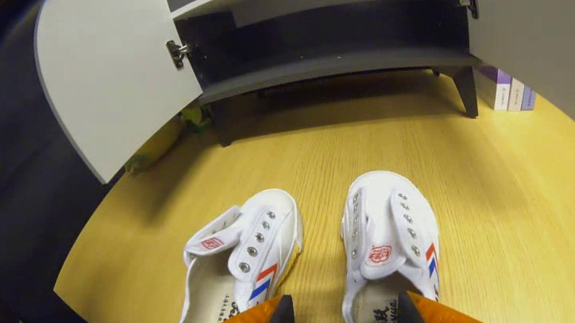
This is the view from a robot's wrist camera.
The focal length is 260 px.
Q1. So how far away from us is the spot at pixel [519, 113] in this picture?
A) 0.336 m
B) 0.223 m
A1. A

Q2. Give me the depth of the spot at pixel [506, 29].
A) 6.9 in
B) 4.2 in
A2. A

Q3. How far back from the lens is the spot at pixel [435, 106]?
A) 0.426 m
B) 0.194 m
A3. A

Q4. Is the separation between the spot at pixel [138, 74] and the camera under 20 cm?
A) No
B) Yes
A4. A

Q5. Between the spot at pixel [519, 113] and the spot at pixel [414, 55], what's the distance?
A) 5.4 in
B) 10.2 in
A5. B

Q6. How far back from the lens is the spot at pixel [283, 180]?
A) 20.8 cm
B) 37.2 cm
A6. B

